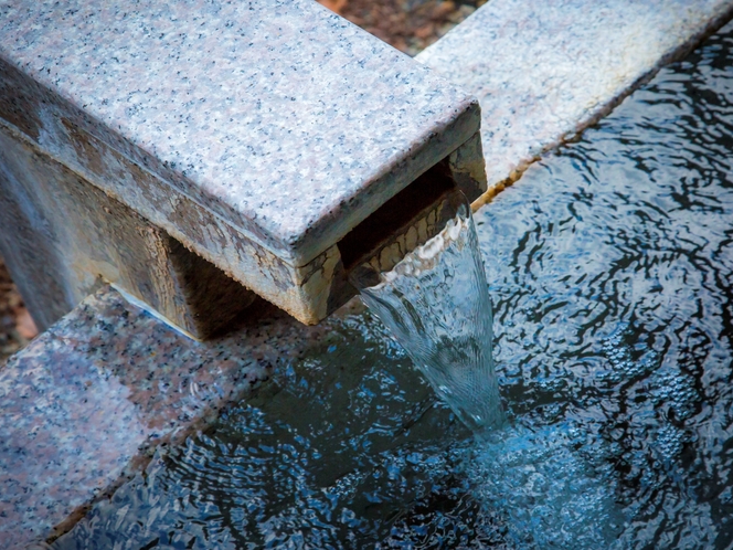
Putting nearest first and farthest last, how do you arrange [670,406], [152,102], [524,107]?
[152,102] → [670,406] → [524,107]

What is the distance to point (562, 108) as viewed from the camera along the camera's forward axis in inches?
86.0

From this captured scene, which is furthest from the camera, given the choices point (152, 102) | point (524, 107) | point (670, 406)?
point (524, 107)

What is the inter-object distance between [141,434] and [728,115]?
1.55 m

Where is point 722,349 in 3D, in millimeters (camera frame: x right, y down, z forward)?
(729, 153, 1840)

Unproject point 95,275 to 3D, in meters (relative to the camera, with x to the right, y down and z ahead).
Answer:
(-0.59, 0.00, 2.01)

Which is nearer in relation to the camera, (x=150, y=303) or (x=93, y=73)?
(x=93, y=73)

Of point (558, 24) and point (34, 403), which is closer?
point (34, 403)

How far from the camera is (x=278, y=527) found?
169 cm

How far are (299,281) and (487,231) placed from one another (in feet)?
2.60

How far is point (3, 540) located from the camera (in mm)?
1633

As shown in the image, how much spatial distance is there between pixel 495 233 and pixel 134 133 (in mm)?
911

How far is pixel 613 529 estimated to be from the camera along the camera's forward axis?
1636 millimetres

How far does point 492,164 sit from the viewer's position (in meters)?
2.11

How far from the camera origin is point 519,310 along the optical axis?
1.94m

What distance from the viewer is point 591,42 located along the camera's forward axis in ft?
7.47

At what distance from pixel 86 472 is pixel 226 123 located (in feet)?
2.40

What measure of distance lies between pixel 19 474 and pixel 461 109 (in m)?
1.05

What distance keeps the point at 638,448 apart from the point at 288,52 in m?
0.98

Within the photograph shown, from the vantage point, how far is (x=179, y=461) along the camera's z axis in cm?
177

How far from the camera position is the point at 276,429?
5.97 ft

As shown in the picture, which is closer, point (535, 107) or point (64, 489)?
point (64, 489)

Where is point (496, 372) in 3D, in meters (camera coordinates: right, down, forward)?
(0.27, 0.20, 1.86)
